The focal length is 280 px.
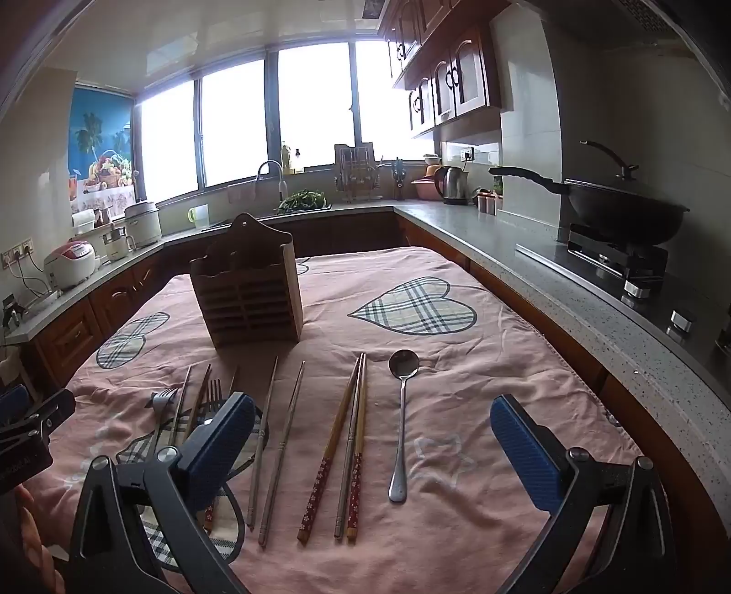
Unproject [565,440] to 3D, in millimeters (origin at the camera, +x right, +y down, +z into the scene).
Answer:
(182, 119, 197)

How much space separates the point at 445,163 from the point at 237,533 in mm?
2371

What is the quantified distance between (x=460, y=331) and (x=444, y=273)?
231 mm

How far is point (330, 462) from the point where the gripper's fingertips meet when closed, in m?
0.132

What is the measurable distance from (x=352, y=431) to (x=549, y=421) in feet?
0.645

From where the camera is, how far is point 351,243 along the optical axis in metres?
1.540

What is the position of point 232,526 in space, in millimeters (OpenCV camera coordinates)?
(-110, 168, 154)

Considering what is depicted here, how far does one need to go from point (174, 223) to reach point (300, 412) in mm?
2346

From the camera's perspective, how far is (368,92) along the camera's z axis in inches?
69.09

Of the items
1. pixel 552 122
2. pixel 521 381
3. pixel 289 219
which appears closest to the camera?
pixel 521 381

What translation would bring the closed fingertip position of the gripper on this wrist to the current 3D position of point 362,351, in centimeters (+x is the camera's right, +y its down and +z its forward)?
(-1.3, 1.3, 23.3)

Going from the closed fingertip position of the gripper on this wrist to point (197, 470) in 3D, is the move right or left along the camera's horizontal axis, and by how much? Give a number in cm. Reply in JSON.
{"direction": "left", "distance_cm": 5.0}

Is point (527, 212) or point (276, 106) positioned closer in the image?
point (527, 212)

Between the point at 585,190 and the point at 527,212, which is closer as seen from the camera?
the point at 585,190

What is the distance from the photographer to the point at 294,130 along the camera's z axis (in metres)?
1.840

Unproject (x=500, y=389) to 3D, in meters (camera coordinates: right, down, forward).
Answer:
(0.138, 0.082, 0.271)

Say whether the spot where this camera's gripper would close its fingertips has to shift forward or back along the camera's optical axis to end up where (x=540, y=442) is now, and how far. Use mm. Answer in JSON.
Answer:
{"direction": "back", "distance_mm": 59}

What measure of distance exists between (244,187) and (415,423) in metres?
2.098

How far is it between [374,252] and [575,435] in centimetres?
68.0

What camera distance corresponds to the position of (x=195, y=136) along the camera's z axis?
1.685 m

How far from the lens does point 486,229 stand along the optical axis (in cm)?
80.5

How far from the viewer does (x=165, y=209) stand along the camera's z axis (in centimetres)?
175.9

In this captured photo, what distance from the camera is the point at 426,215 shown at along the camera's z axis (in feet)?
3.550

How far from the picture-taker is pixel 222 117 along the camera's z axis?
1.680 meters

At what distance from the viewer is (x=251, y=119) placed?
1.737 m

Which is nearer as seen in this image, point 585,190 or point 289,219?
point 585,190

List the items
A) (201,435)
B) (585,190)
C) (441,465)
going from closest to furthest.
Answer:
(201,435) → (441,465) → (585,190)
